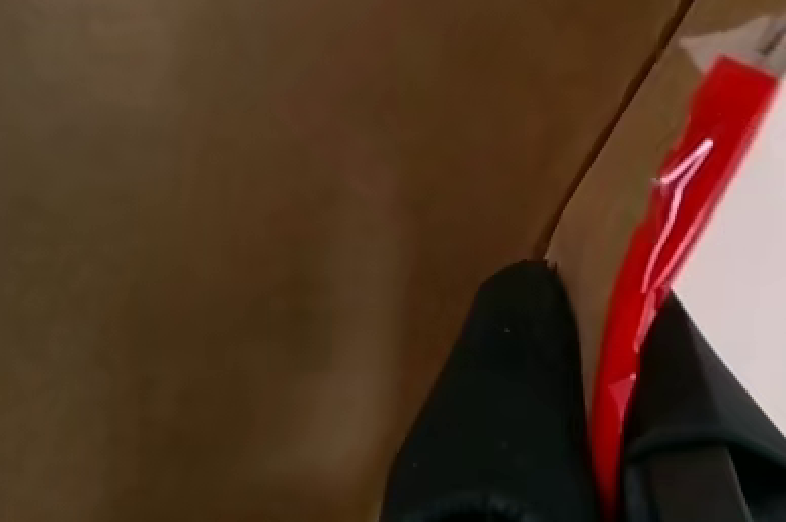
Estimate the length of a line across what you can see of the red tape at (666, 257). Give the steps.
Physical size: about 3.3 cm
Endpoints: (591, 447), (745, 61)
Size in the image = sqrt((745 - 591)^2 + (447 - 61)^2) = 416 px
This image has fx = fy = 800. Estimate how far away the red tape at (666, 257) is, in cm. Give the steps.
Distance from the camera = focal length * physical size / size in the image = 800 * 3.3 / 416 = 6.3 cm
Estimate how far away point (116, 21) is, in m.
0.12
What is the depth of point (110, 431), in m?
0.13
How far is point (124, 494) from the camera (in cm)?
13.4
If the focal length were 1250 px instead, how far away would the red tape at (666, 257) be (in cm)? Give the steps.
Distance from the camera = focal length * physical size / size in the image = 1250 * 3.3 / 416 = 9.9 cm
